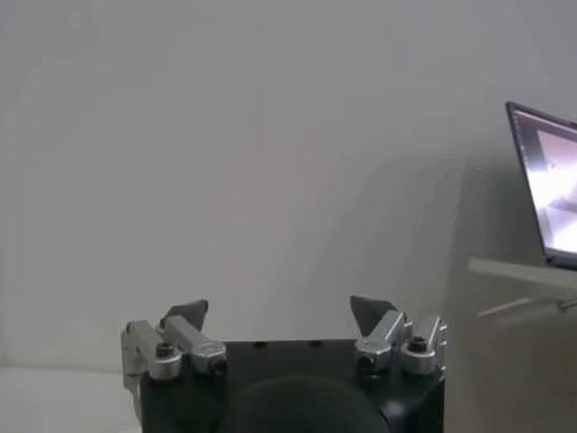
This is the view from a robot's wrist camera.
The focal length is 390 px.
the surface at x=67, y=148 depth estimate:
480 millimeters
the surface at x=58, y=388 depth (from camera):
416 millimeters
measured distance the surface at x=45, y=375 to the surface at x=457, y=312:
649 millimeters
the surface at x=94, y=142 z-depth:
491 millimeters
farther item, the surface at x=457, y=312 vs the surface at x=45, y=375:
the surface at x=457, y=312
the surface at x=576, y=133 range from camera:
702 millimeters
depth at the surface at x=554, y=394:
774 millimeters
